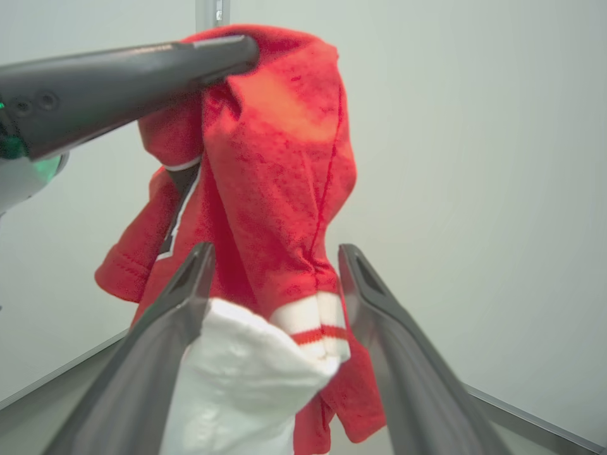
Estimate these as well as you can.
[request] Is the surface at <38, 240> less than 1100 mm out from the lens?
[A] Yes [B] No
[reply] A
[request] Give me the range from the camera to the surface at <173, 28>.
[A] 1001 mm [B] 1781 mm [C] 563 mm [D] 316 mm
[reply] C
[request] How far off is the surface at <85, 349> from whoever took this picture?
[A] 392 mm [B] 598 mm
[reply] B
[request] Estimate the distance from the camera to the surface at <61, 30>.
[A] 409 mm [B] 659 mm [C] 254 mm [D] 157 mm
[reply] A
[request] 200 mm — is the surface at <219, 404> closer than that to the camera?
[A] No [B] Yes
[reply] B
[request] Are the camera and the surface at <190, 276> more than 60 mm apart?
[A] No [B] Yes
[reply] B
